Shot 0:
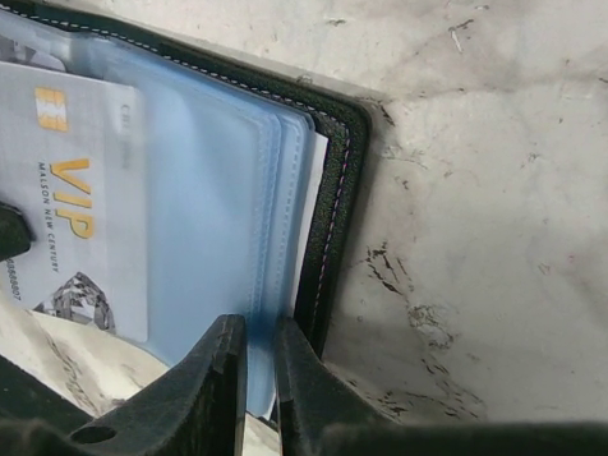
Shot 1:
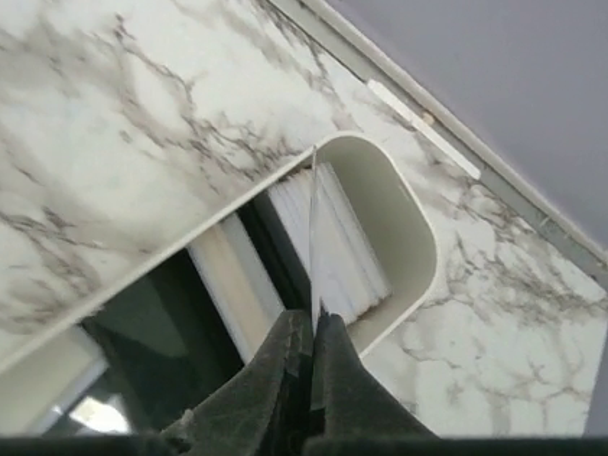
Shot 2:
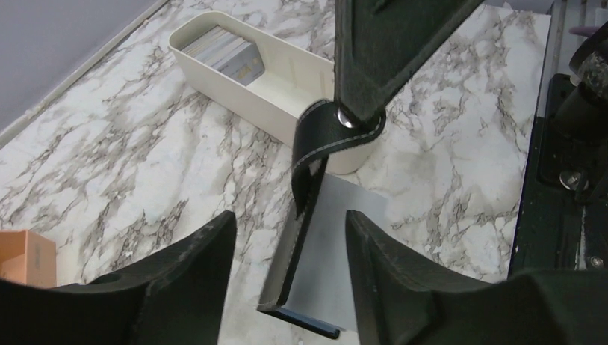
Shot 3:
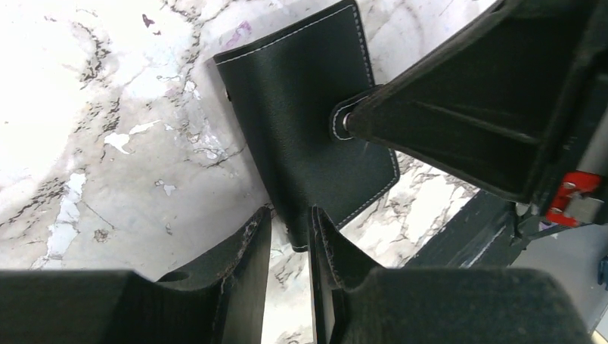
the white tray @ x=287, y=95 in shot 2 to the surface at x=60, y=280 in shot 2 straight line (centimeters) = 37.5
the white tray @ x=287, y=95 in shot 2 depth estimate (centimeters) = 49.8
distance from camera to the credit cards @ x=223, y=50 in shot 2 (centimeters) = 48.5
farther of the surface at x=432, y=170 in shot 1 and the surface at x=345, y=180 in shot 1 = surface at x=432, y=170 in shot 1
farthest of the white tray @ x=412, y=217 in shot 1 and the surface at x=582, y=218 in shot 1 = surface at x=582, y=218 in shot 1
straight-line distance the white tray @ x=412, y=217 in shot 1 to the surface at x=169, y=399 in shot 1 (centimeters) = 16.4
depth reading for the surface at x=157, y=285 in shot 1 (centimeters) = 34.2
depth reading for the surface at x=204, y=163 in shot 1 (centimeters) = 37.4
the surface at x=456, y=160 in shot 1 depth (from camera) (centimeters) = 49.0
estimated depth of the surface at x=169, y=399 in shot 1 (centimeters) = 33.3
